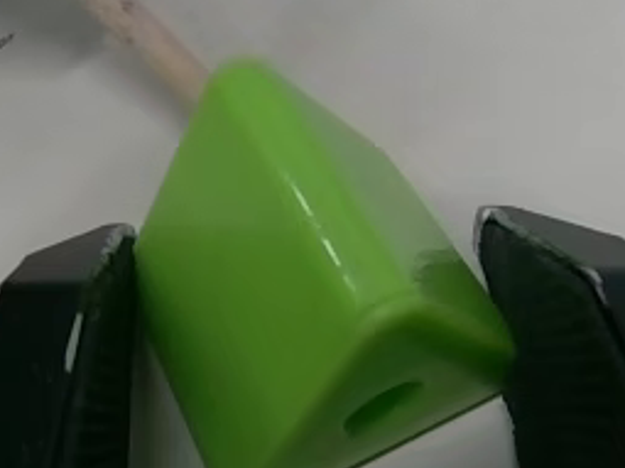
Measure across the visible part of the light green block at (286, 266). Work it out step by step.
Actual span ≈ 3.7 cm
Edge pixels: (201, 102), (384, 455)
Apparent span = √((384 - 201)² + (455 - 102)²) = 398 px
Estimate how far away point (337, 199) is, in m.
0.08
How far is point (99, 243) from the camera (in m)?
0.09
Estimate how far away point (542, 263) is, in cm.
8.1
